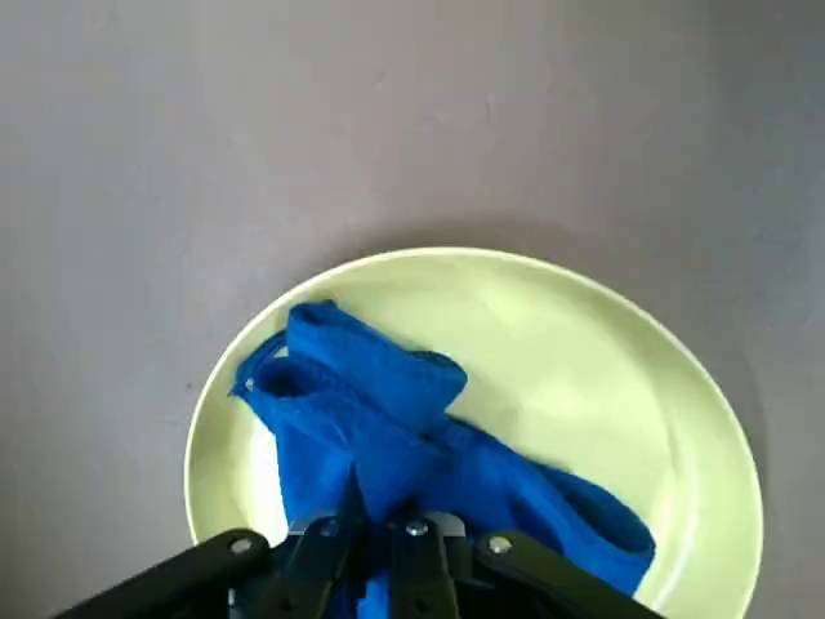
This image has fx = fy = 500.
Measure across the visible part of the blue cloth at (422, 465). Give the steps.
True span ≈ 13.9 cm
Edges: (236, 376), (644, 571)
Apparent span = √((644 − 236)² + (571 − 376)²) = 452 px
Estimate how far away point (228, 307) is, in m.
0.184
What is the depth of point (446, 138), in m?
0.158
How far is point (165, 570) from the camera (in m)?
0.094
